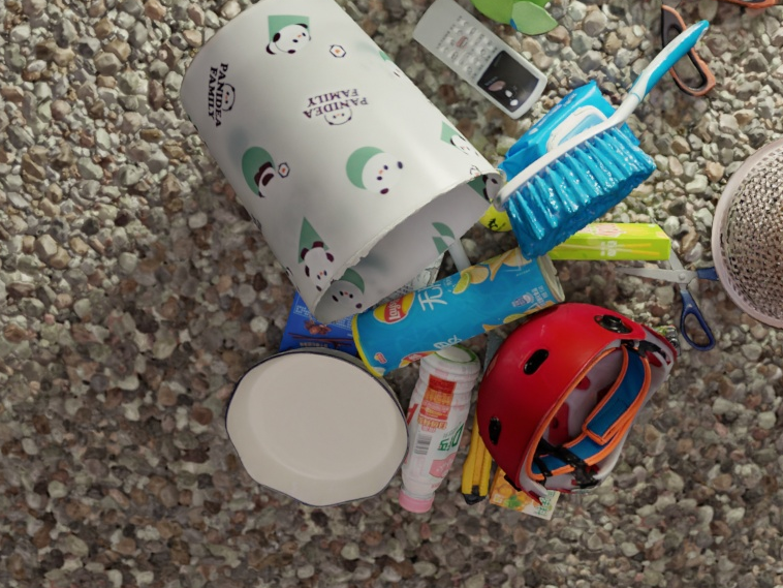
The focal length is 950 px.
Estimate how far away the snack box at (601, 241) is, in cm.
101.9
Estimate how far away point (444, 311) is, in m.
0.934
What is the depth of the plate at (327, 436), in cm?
106.8
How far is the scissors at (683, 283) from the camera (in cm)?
107.4
